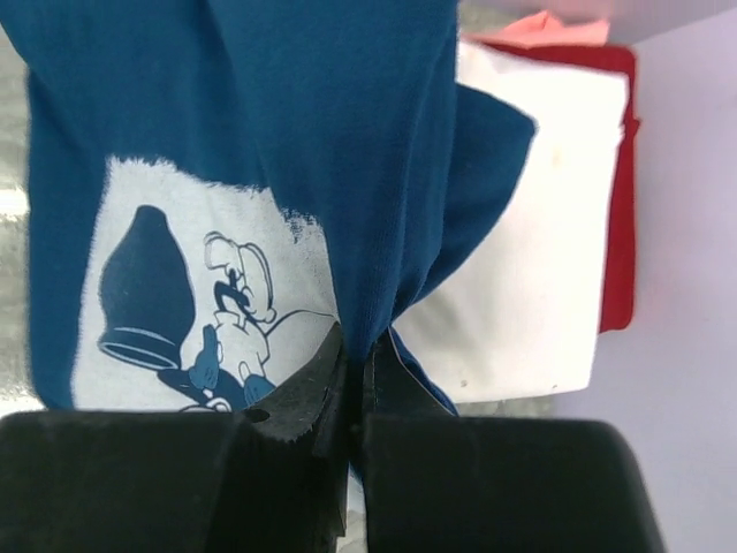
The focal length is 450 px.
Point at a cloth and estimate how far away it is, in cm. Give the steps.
Pixel: (508, 328)
Opposite edges: (482, 401), (552, 63)
Span in pixels = √((552 − 482)² + (401 − 63)²) = 345 px
True span ≈ 22.8 cm
Depth = focal length × true span / span in pixels = 450 × 22.8 / 345 = 29.7 cm
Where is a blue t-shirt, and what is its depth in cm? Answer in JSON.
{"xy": [295, 114], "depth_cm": 13.2}
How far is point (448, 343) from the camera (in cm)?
29.2
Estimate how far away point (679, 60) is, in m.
0.356
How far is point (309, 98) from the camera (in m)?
0.129
